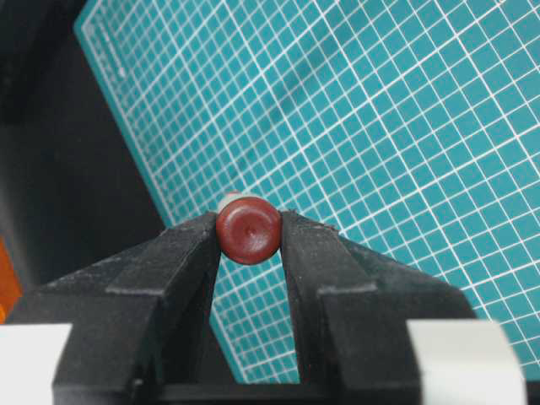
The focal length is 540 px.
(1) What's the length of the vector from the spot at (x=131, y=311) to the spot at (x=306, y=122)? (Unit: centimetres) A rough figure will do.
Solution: 23 cm
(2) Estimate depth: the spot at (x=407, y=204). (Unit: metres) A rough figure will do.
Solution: 0.26 m
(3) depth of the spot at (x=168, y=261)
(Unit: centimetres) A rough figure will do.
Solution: 10 cm
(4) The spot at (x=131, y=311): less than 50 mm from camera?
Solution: no
